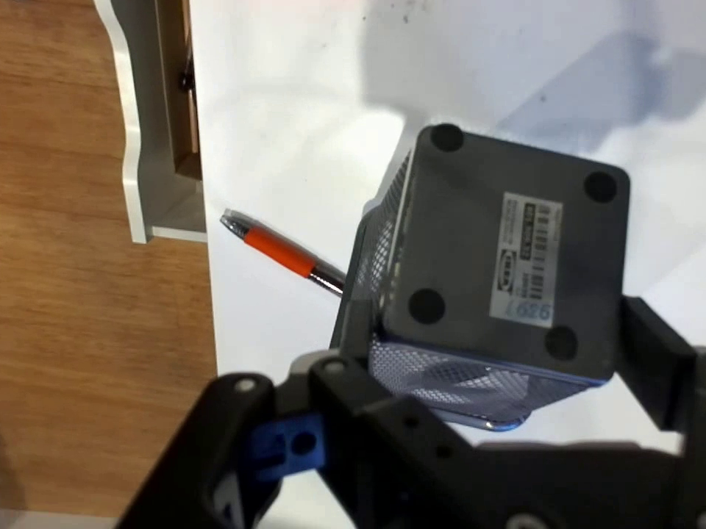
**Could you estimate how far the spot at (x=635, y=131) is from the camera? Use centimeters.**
Roughly 23.9 centimeters.

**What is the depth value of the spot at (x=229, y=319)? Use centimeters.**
About 33.4 centimeters.

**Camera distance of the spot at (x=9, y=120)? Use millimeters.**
Maybe 1154 millimeters.

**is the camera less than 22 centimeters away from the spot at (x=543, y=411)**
No.

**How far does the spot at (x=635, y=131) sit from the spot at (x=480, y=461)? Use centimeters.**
Best guess: 21.2 centimeters.

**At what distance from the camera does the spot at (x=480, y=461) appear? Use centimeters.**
8.3 centimeters from the camera.

